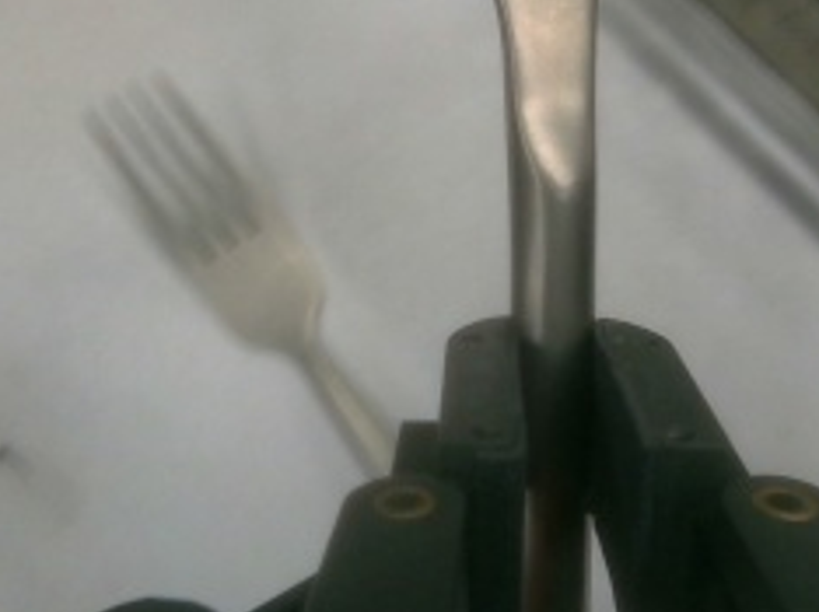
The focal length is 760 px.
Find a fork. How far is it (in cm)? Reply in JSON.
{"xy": [236, 260], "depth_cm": 17.7}
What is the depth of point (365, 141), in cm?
18.4
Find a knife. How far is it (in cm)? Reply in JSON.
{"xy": [547, 68], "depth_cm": 8.4}
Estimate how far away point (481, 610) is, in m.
0.072
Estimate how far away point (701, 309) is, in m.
0.179
